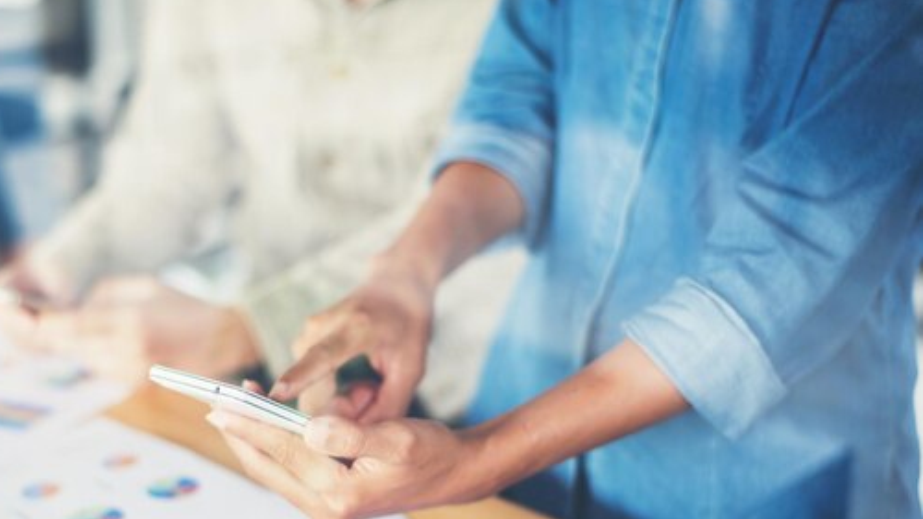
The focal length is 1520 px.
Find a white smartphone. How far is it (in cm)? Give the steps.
Position in the image: (229, 398)
Opposite edges: (150, 370), (307, 423)
Size in the image = √((307 - 150)² + (423 - 370)²) = 166 px
Actual size ≈ 11.0 cm
Distance = focal length · actual size / size in the image = 1520 · 11.0 / 166 = 100.7 cm
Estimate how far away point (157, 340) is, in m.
1.44
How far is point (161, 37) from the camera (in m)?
1.69
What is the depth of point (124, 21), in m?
1.77
